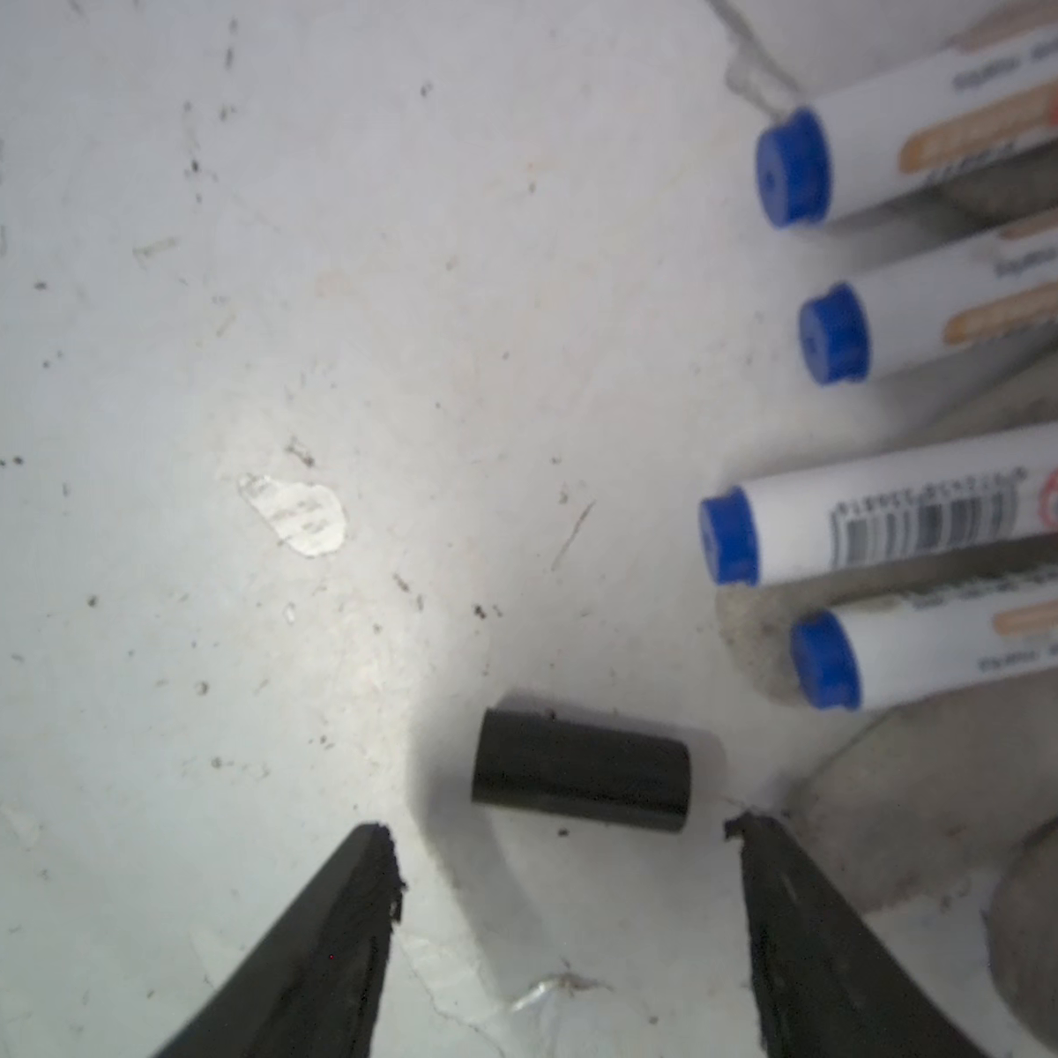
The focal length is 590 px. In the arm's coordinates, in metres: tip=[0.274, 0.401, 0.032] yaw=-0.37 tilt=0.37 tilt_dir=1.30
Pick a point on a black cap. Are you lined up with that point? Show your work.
Black cap: at (548, 765)
Spot straight below the gripper: (555, 808)
Gap right in the image ≈ -0.001 m
Gap up in the image ≈ 0.014 m
Image right, in the arm's axes = (cos(yaw), sin(yaw)) = (cos(-0.37), sin(-0.37)) = (0.932, -0.362)
Image up, in the arm's axes = (-sin(yaw), cos(yaw)) = (0.362, 0.932)
Move = gap right × image right + gap up × image up = -0.001 × (0.932, -0.362) + 0.014 × (0.362, 0.932) = (0.004, 0.013) m
New position = tip + move = (0.274, 0.401) + (0.004, 0.013) = (0.278, 0.414) m
Distance to move = √(0.004² + 0.013²) = 0.014 m
Lined up (within 0.02 m)? 0.014 < 0.02, so yes
